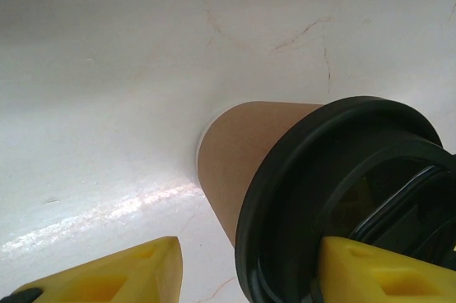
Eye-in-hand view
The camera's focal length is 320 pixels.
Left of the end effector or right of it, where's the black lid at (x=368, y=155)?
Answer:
right
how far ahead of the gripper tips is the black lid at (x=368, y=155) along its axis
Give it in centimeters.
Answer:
around 0.6 centimeters
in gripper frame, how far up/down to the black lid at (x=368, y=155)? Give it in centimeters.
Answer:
up 2.9 centimeters
